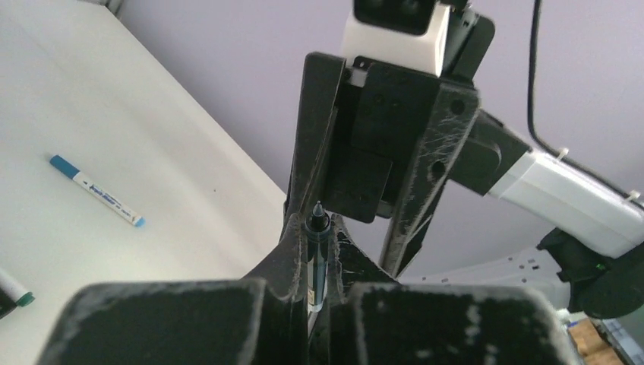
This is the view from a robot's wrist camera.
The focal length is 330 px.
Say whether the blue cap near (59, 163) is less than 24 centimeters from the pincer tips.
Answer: No
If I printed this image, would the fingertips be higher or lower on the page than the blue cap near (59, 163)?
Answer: Lower
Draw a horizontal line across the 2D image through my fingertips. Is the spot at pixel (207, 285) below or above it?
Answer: Below
